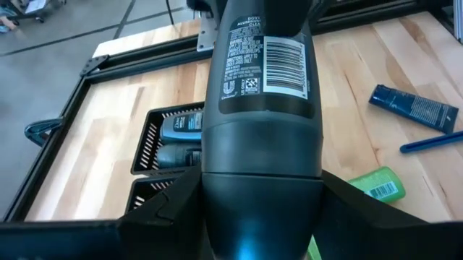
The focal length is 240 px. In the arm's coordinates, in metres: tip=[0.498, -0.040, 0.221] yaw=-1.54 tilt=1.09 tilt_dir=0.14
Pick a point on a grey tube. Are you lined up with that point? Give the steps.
Grey tube: pixel (262, 130)
Where the gripper would land, going straight down: (255, 173)
Error right in the image ≈ 0.008 m
Error up in the image ≈ -0.011 m, ignoring height (the point only appears above the landing spot because of the viewpoint)
Image right, in the arm's axes = (cos(yaw), sin(yaw)) = (cos(-1.54), sin(-1.54)) = (0.031, -1.000)
Image up, in the arm's axes = (-sin(yaw), cos(yaw)) = (1.000, 0.031)
Move = error right × image right + error up × image up = 0.008 × (0.031, -1.000) + (-0.011) × (1.000, 0.031) = (-0.011, -0.008) m
New position = tip + move = (0.498, -0.040) + (-0.011, -0.008) = (0.487, -0.048) m
Distance to move = √((-0.011)² + (-0.008)²) = 0.014 m
Lined up (within 0.02 m)? 0.014 < 0.02, so yes
